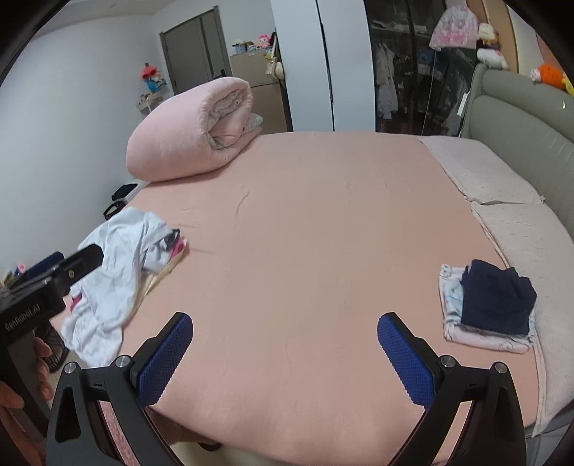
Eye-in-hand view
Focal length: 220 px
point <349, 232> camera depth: 0.52 m
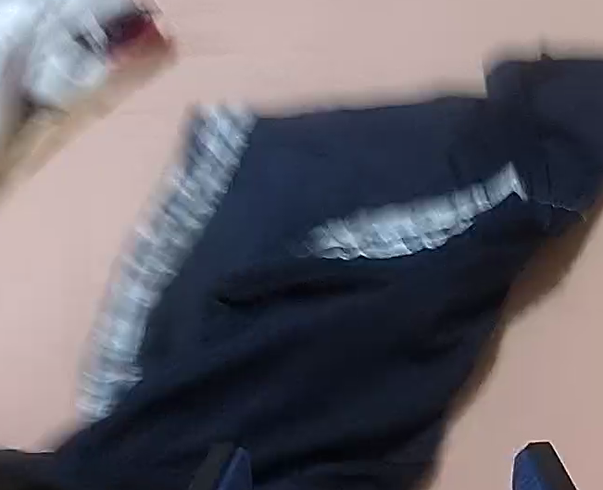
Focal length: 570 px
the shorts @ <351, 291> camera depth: 0.20 m
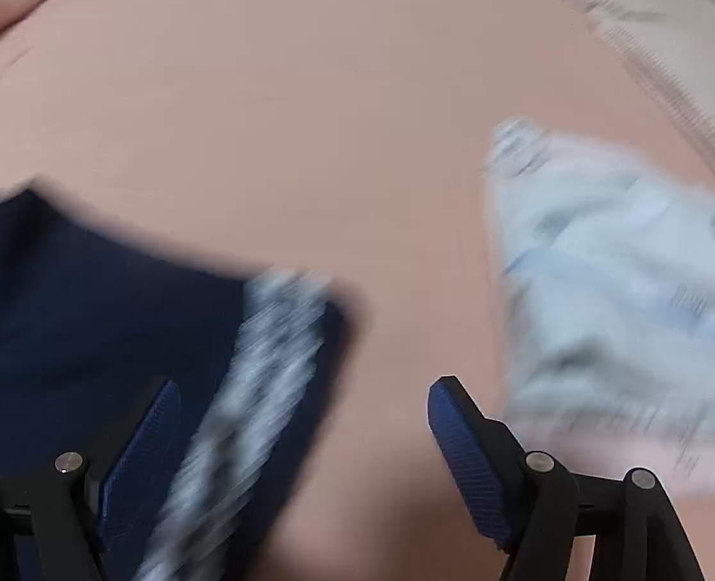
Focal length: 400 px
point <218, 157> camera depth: 0.24 m
